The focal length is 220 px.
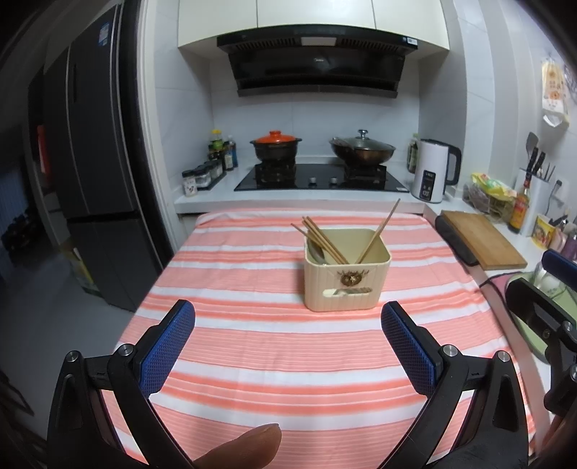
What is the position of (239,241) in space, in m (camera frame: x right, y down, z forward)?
(-0.145, 0.009, 0.672)

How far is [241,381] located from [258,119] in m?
1.272

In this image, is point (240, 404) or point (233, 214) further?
point (233, 214)

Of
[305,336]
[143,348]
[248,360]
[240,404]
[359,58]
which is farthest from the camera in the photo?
[359,58]

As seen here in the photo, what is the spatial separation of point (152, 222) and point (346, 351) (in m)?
0.874

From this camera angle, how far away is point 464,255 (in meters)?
0.481

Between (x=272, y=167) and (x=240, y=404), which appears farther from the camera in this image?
(x=272, y=167)

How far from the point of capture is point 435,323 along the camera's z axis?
14.45 inches

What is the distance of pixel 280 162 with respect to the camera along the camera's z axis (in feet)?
3.298

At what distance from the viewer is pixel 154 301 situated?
463mm

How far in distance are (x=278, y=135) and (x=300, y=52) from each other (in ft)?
1.485

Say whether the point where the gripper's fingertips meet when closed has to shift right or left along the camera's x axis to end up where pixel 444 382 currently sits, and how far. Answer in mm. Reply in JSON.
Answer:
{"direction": "right", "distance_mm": 52}

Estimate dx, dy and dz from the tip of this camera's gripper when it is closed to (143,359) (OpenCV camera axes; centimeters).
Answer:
(-5.3, 1.0, -6.9)

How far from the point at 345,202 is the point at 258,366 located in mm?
619

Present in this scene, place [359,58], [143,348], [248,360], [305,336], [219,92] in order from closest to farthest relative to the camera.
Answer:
[143,348] < [248,360] < [305,336] < [359,58] < [219,92]

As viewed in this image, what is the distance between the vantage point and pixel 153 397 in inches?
10.29

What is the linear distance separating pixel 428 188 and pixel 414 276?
1.405 ft

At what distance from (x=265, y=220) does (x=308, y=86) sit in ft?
2.571

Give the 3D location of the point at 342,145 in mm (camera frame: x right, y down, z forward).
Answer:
(233, -394, 864)

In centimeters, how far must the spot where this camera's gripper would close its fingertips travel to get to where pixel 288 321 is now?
31.7

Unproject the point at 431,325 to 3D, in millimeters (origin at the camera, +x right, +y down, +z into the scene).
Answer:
(302, 180, 367)

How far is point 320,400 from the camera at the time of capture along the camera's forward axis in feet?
0.909

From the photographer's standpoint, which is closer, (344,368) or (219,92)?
(344,368)

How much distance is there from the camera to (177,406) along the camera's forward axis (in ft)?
0.841

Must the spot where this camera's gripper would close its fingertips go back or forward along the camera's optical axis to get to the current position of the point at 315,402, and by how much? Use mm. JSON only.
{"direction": "forward", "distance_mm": 145}

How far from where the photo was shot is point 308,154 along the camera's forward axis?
1.269 meters

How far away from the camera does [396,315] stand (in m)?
0.091
